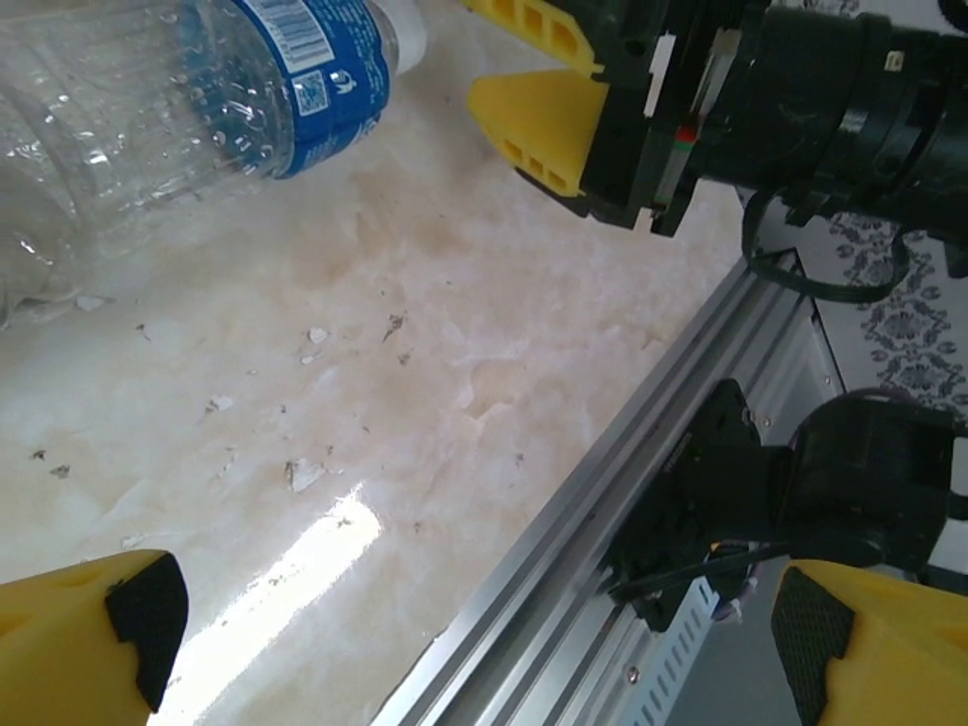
What's the lateral misalignment of the bottle relative to the jaws? Answer in metres.

left: 0.121

Along the gripper's forward direction, how far do the fingertips have left to the bottle? Answer in metres. Digits only.

0.162

Along the gripper's own up/down axis, how far is the bottle from the gripper's pointing line? Answer in metres.

up: 0.062

